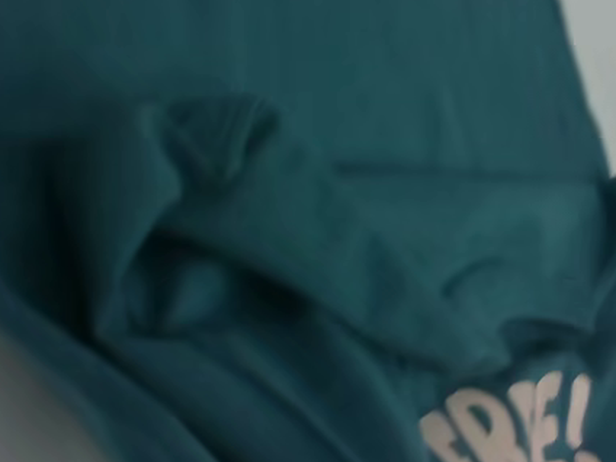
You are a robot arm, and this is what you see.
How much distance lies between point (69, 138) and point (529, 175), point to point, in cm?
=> They're about 33.0cm apart.
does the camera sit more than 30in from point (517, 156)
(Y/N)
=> N
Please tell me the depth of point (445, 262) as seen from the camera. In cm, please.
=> Approximately 40.1cm.
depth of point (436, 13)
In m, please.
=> Approximately 0.477m.
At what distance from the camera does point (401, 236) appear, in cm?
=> Somewhere near 37.9cm.
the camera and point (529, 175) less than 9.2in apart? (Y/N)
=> N
